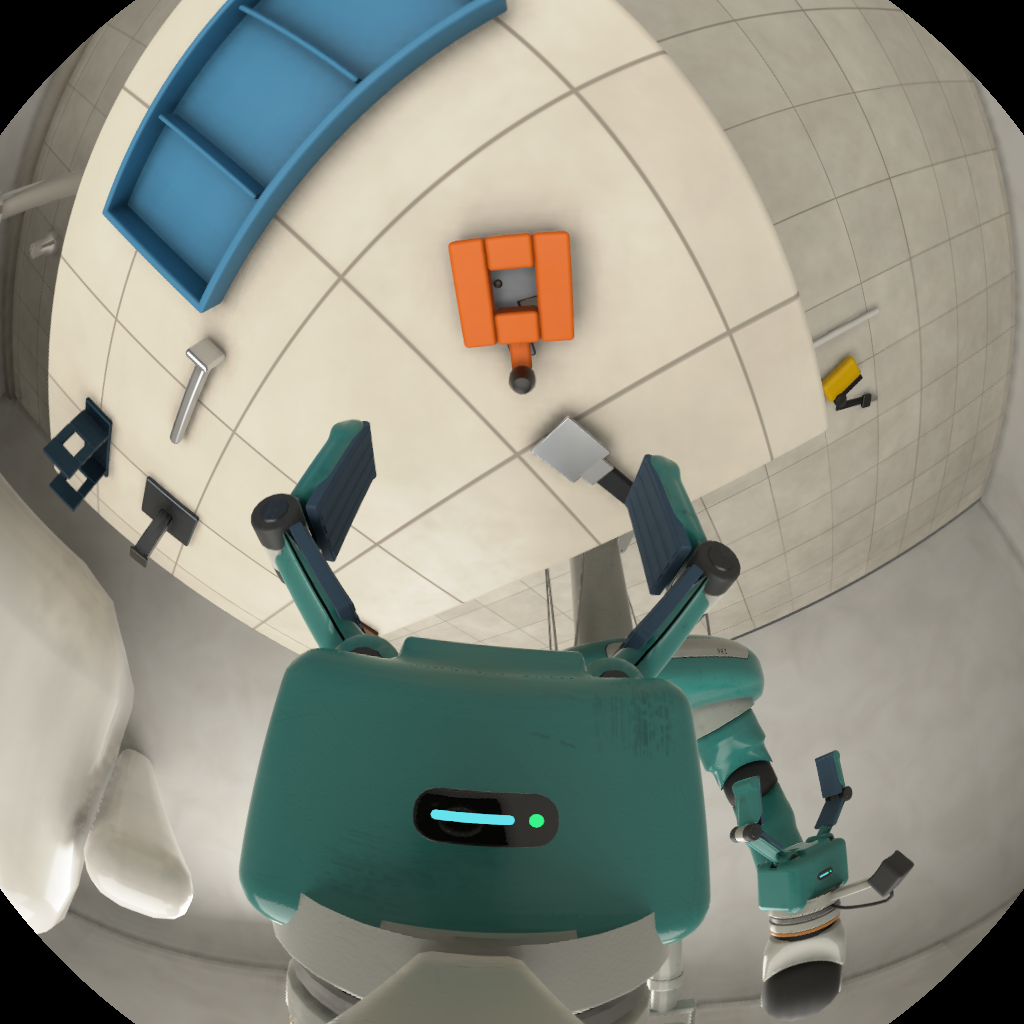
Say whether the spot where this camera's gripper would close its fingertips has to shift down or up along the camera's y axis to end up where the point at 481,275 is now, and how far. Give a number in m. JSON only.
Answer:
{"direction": "up", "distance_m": 0.123}

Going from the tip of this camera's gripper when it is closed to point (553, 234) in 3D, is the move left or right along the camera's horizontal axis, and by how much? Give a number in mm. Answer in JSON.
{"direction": "right", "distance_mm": 26}

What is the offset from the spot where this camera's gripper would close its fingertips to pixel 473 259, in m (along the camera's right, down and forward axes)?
(-0.020, -0.131, 0.056)

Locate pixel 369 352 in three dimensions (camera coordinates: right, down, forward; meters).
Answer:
(-0.107, -0.120, 0.258)

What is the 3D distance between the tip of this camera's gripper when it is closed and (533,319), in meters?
0.13

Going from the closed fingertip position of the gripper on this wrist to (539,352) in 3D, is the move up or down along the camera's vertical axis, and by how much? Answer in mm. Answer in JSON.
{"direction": "up", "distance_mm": 96}

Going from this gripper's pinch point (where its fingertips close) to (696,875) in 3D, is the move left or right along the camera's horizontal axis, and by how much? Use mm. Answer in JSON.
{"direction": "right", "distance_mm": 29}

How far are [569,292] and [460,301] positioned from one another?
0.220ft

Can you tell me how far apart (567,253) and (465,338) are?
8.4 cm

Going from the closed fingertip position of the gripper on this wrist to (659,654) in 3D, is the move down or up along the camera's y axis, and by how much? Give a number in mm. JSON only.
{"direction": "down", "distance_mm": 51}

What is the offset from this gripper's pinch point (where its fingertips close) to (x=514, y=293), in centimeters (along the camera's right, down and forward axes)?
(0.4, -12.5, 8.8)

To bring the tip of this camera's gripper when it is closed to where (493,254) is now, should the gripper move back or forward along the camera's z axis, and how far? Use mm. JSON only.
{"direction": "forward", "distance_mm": 54}

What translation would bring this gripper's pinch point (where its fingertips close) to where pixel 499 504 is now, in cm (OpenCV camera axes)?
(-0.9, 1.1, 22.7)

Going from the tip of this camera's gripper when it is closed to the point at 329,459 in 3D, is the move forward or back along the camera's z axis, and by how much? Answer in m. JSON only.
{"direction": "back", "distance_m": 0.030}

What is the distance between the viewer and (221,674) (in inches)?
72.46

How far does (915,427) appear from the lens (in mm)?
1015

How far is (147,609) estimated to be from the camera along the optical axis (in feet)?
5.17

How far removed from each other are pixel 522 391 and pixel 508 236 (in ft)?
0.33

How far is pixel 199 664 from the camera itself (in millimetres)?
1741

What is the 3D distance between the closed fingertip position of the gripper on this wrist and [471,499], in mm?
227
